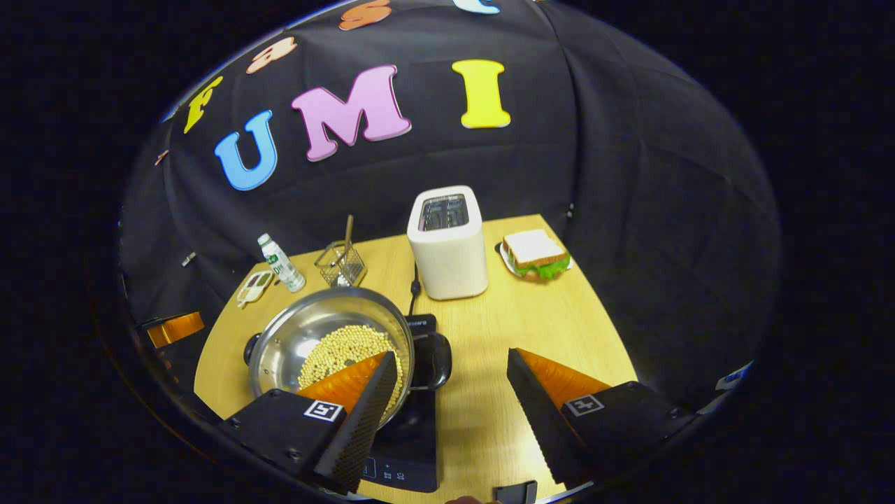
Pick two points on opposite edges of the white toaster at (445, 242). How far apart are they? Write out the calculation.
True span ~ 11.6 cm
Edge pixels: (411, 247), (484, 238)
Apparent span = sqrt((484 - 411)**2 + (247 - 238)**2) = 74 px
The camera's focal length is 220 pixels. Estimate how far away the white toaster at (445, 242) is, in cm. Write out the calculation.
Depth = focal length * true span / apparent span = 220 * 11.6 / 74 = 34.5 cm
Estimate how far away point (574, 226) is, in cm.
85.9
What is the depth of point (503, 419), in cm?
22.4
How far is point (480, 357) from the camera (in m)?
0.321
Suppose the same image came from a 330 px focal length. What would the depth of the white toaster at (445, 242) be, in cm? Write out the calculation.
Depth = focal length * true span / apparent span = 330 * 11.6 / 74 = 51.7 cm
